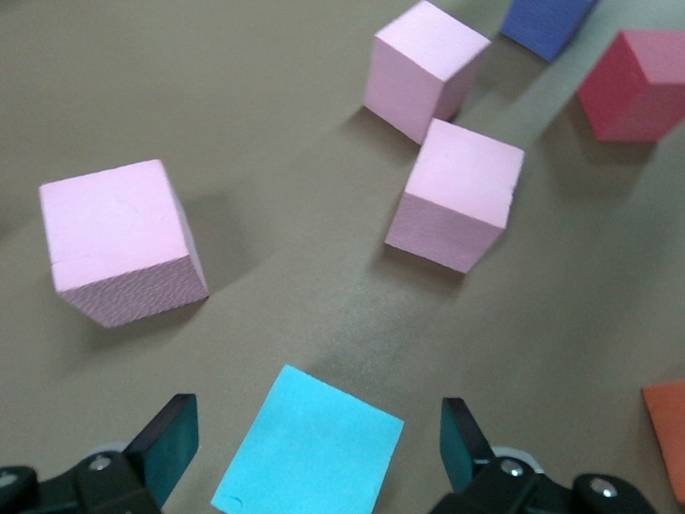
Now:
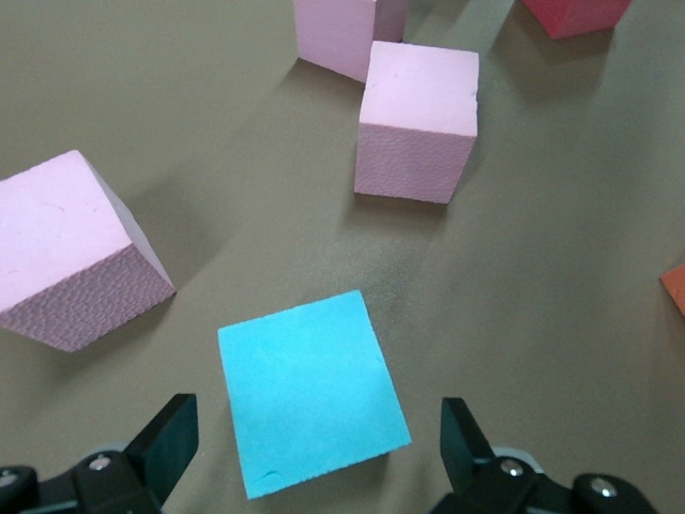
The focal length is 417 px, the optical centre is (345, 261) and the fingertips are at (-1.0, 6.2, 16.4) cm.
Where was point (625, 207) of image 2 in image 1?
[626, 314]
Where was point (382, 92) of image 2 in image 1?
[431, 168]
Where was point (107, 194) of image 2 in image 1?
[176, 206]
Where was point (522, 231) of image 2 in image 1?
[527, 315]
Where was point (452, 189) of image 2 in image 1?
[472, 263]
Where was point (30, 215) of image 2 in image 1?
[109, 210]
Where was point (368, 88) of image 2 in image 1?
[420, 161]
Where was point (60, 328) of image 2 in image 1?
[108, 308]
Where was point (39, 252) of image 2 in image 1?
[110, 244]
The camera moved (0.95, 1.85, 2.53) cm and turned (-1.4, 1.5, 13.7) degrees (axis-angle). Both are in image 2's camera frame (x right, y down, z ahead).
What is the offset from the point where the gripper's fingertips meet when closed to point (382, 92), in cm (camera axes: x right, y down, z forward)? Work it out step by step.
Same point in image 1: (431, 168)
Lens distortion: small
With the camera's turn undone = (431, 168) rotated by (1.4, -1.5, -13.7) degrees = (395, 141)
Parallax in y = 141 - 92 = 49 px
Pixels from centre = 141 - 261 = -120 px
Depth = (focal length · move down - pixels from centre · move ahead) / parallax = (417 · 1.85 - (-120) · 2.53) / 49 = (771.45 - (-303.6)) / 49 = 1075.05 / 49 = 21.9 cm
Right of the camera = (x - centre x) · depth / focal length = (382 - 345) · 21.9 / 417 = 1.9 cm
Down from the camera = (y - centre y) · depth / focal length = (92 - 261) · 21.9 / 417 = -8.9 cm
From the fingertips = (right, down, depth) - fingertips = (1.9, -8.9, 21.9) - (-1.0, 6.2, 16.4) = (2.9, -15.1, 5.5) cm
Between the fingers? no
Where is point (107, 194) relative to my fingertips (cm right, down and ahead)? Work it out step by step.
Same point in image 1: (176, 206)
Lens distortion: small
With the camera's turn undone = (176, 206) rotated by (1.4, -1.5, -13.7) degrees = (153, 239)
Parallax in x = 153 - 107 = 46 px
Pixels from centre = 153 - 345 = -192 px
Depth = (focal length · move right - pixels from centre · move ahead) / parallax = (417 · 0.95 - (-192) · 2.53) / 46 = (396.15 - (-485.76)) / 46 = 881.91 / 46 = 19.2 cm
Right of the camera = (x - centre x) · depth / focal length = (107 - 345) · 19.2 / 417 = -11.0 cm
Down from the camera = (y - centre y) · depth / focal length = (194 - 261) · 19.2 / 417 = -3.1 cm
From the fingertips = (right, down, depth) - fingertips = (-11.0, -3.1, 19.2) - (-1.0, 6.2, 16.4) = (-10.0, -9.3, 2.8) cm
Between the fingers? no
